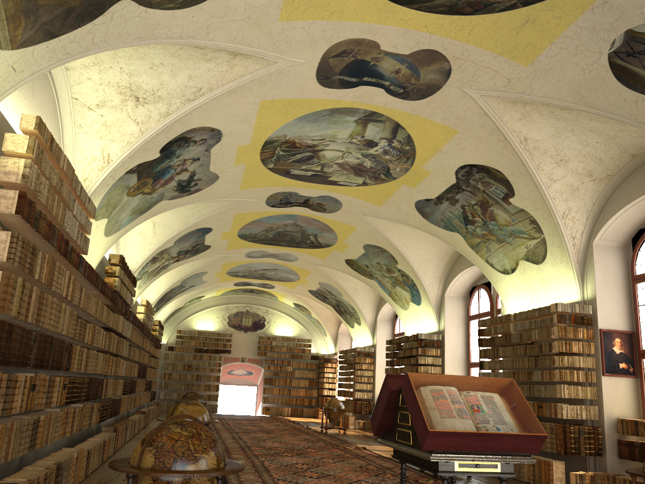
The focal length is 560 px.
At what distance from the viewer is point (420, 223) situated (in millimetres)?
16737

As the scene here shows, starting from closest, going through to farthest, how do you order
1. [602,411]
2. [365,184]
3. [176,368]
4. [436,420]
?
1. [436,420]
2. [602,411]
3. [365,184]
4. [176,368]

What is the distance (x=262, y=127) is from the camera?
12.2 m

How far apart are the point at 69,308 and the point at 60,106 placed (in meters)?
3.55

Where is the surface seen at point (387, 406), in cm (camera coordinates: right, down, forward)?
(76, 180, 654)

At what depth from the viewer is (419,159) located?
13465 millimetres

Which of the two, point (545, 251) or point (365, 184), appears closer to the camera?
point (545, 251)

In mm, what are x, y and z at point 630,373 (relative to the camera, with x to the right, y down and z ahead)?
(6647, 2596, 12064)

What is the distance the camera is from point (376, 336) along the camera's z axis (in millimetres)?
27413

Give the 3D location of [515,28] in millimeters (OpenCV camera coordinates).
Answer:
(3001, -3497, 8681)

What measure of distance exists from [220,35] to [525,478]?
10.7m

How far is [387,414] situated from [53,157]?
550 centimetres

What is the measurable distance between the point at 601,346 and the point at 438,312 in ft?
27.6

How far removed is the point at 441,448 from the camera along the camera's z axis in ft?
17.7

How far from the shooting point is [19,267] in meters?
6.57

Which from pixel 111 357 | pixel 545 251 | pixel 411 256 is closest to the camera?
pixel 545 251

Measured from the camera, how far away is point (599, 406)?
467 inches

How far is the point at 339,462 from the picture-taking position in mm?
13621

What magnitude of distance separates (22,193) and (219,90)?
4.57 meters

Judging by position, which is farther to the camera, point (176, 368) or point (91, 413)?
point (176, 368)

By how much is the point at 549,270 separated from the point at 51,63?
11.4 metres

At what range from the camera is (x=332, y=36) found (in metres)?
9.20

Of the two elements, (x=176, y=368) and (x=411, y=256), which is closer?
(x=411, y=256)
